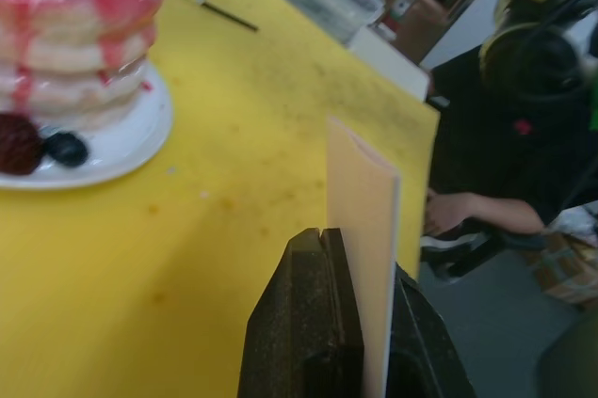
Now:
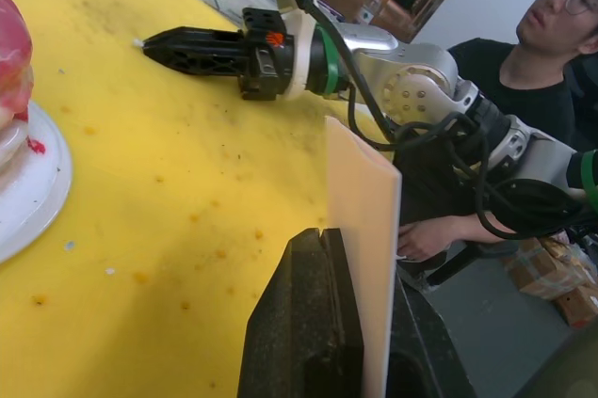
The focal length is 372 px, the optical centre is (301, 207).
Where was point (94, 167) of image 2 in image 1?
[183, 112]
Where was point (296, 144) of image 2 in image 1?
[346, 112]
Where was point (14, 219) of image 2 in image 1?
[135, 140]
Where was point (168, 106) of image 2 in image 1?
[237, 68]
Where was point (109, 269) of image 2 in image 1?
[202, 193]
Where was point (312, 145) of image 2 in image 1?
[360, 115]
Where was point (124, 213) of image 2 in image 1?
[210, 151]
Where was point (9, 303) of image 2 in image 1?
[132, 207]
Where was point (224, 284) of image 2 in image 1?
[293, 219]
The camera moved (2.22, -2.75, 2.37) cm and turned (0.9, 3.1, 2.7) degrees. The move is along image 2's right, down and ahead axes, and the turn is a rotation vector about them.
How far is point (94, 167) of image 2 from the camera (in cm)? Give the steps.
Same point in image 1: (183, 112)
Lens distortion: small
Without the rotation = (183, 112) rotated by (-0.9, -3.1, -2.7) degrees = (157, 123)
Parallax in x = 157 − 94 = 63 px
Pixels from centre = 157 − 301 = -144 px
Depth = (focal length × move right − pixels from centre × move ahead) ÷ parallax = (372 × 2.22 − (-144) × 2.37) ÷ 63 = (825.84 − (-341.28)) ÷ 63 = 1167.12 ÷ 63 = 18.5 cm
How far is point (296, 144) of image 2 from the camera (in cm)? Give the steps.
Same point in image 1: (346, 112)
Lens distortion: small
Without the rotation = (346, 112) rotated by (-0.9, -3.1, -2.7) degrees = (321, 117)
Parallax in y = 117 − 144 = -27 px
Pixels from centre = 117 − 207 = -90 px
Depth = (focal length × move down − pixels from centre × move ahead) ÷ parallax = (372 × (-2.75) − (-90) × 2.37) ÷ (-27) = (-1023 − (-213.3)) ÷ (-27) = -809.7 ÷ (-27) = 30.0 cm
